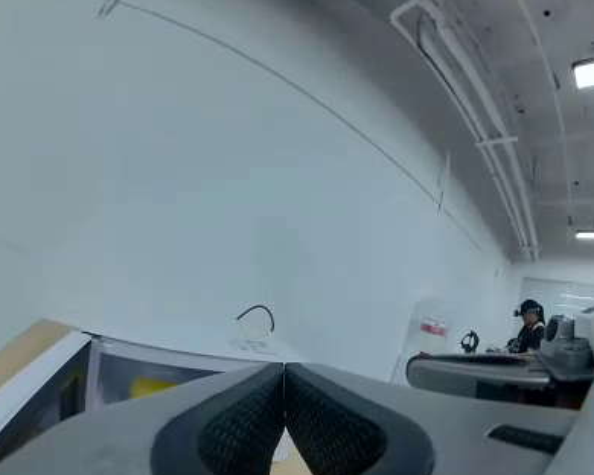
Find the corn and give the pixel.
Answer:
[153,385]

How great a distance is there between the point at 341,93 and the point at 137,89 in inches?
41.38

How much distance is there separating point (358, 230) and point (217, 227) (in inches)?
30.22

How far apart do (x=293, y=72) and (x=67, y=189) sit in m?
1.12

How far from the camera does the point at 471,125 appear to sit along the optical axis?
5.021 feet

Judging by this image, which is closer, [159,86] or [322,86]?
[159,86]

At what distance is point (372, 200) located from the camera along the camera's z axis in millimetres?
1325

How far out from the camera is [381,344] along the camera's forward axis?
1396mm

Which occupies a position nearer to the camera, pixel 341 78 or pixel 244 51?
pixel 244 51

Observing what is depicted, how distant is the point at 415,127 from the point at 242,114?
4.618ft

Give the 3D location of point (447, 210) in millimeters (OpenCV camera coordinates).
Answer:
(1315, -243, 1848)

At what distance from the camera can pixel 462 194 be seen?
2.07 m

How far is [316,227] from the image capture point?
3.626ft

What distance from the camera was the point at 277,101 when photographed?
1.00m

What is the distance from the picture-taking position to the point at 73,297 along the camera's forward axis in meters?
0.56

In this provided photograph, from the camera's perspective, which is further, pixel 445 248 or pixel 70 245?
pixel 445 248

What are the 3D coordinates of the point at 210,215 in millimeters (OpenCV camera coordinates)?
(-326, -87, 837)

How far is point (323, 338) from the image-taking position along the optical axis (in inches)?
44.62
